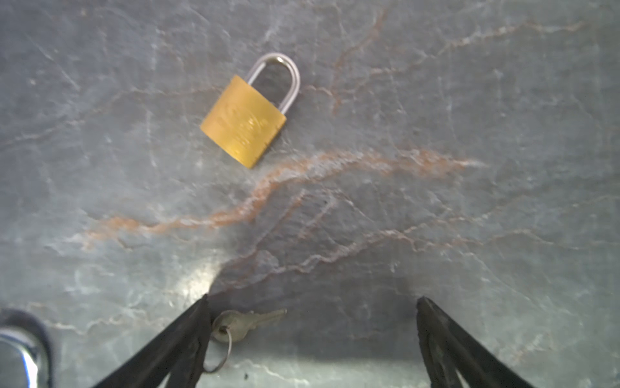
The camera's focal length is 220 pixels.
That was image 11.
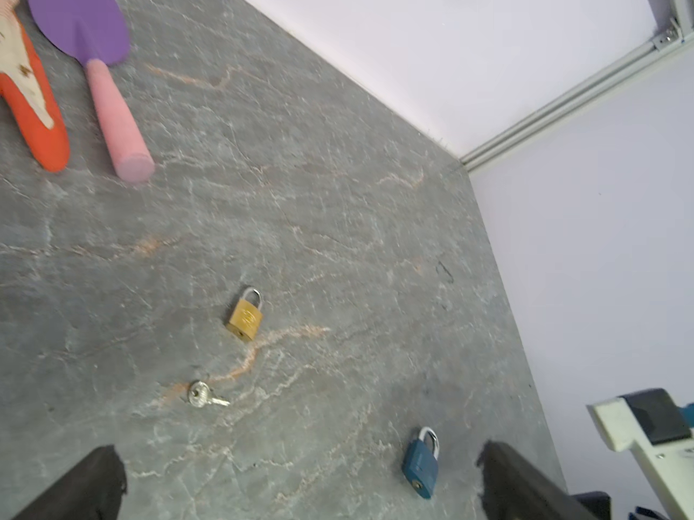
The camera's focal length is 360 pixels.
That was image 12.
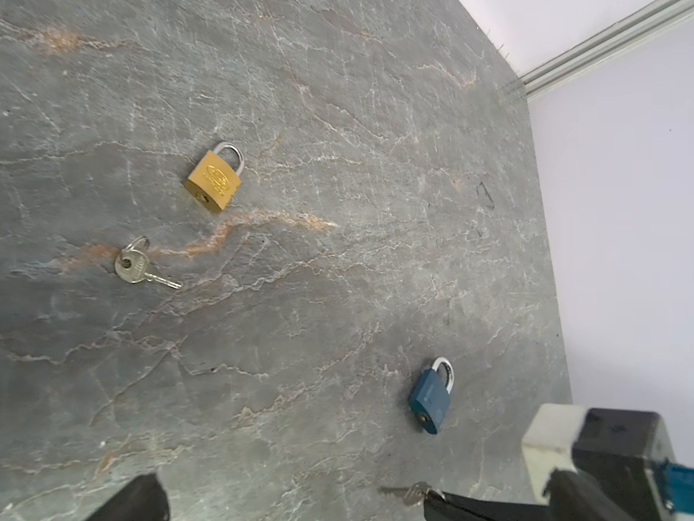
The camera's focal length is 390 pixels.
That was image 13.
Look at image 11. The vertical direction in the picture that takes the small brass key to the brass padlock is up.
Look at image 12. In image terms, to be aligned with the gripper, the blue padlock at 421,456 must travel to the left.
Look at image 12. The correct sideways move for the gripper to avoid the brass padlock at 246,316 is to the right.
